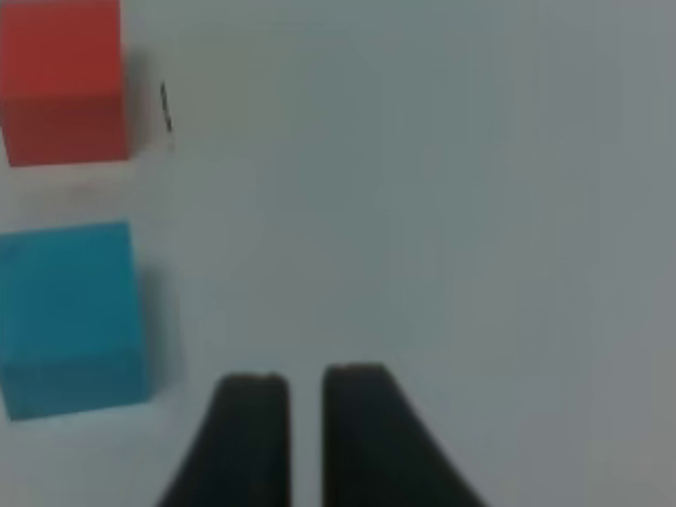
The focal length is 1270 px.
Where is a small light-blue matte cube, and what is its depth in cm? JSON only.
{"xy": [68, 320], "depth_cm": 34.6}
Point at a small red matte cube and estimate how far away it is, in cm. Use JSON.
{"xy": [62, 79], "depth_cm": 39.1}
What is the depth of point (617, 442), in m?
0.360
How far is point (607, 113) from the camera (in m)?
0.434
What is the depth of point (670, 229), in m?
0.405
